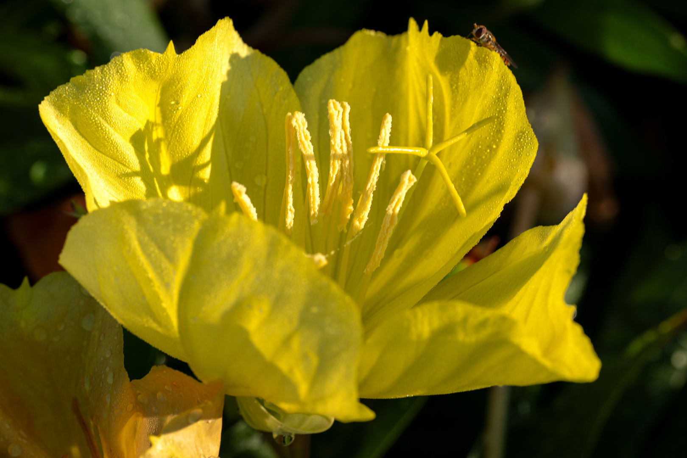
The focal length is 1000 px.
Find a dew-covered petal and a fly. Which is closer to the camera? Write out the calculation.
Dew-covered petal: at (225, 301), depth ≈ 7.4 cm
Fly: at (490, 43), depth ≈ 10.1 cm
Depths: 7.4 < 10.1
Closer: dew-covered petal
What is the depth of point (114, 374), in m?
0.084
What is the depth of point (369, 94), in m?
0.104
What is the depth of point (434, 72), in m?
0.099
